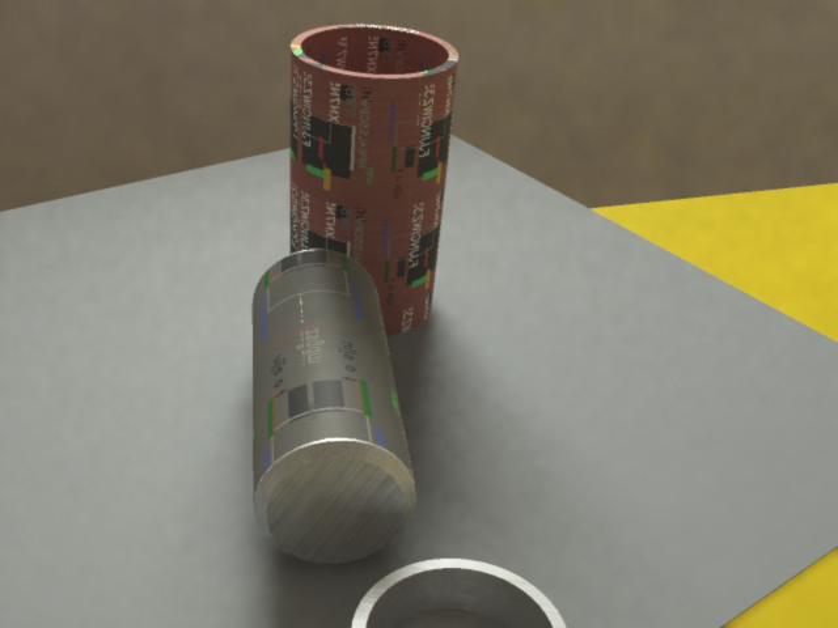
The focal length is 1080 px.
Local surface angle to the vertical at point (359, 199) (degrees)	1
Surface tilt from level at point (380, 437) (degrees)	32
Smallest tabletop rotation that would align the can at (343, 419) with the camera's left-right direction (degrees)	82
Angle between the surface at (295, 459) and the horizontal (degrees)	53
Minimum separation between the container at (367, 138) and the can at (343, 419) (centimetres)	1.0
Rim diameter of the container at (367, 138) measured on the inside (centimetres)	6.2
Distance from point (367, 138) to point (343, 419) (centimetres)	13.7
